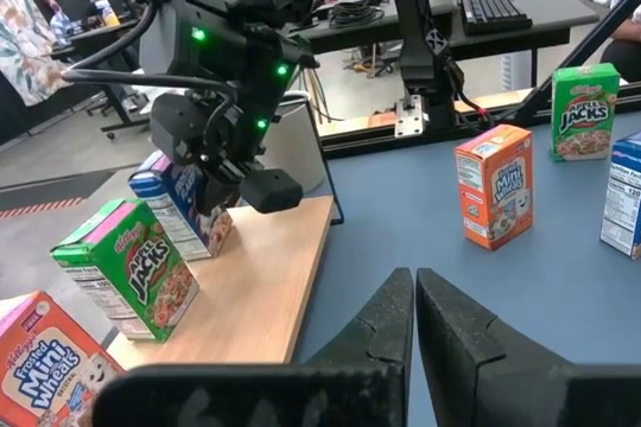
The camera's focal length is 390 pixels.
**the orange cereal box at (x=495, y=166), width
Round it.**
8 cm.

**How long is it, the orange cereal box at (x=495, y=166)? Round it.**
13 cm.

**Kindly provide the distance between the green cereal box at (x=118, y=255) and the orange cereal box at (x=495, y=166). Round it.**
35 cm.

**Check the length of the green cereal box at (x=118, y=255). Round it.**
13 cm.

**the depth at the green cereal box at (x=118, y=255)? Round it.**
32 cm.

